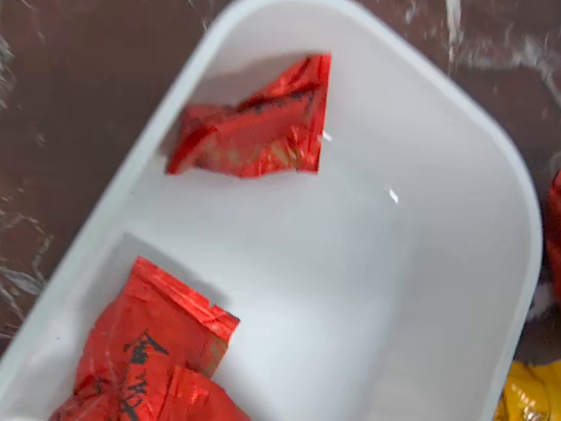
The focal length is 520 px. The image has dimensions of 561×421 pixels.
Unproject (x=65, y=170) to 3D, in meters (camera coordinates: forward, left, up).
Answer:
(0.215, 0.096, 0.016)

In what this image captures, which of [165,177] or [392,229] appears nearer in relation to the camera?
[165,177]

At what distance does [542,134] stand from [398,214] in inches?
4.96

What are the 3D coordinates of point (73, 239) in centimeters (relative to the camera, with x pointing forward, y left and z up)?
(21.3, 9.1, -1.2)

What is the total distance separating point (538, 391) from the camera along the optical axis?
27.4 cm

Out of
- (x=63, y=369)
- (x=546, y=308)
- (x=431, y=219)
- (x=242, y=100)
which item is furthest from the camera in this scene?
(x=546, y=308)

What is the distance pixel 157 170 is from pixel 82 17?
0.077 metres

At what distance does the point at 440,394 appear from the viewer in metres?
0.234

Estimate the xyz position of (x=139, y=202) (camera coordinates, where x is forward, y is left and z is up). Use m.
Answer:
(0.224, 0.064, 0.003)

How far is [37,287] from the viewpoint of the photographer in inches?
7.99

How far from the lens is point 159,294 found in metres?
0.207

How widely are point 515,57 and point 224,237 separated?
0.736 ft

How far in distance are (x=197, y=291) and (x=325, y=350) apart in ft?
0.230

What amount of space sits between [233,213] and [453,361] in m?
0.110

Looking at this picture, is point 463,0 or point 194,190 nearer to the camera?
point 194,190

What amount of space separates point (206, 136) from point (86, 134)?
0.062 meters

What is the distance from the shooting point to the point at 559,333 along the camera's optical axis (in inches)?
13.30

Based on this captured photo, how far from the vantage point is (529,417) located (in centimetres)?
27.0

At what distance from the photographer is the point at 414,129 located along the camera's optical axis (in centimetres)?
25.4

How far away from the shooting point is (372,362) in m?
0.267

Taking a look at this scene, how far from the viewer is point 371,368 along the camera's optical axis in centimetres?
26.5

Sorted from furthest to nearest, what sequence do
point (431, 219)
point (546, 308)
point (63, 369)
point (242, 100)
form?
point (546, 308) > point (431, 219) > point (242, 100) > point (63, 369)

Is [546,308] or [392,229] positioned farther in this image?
[546,308]
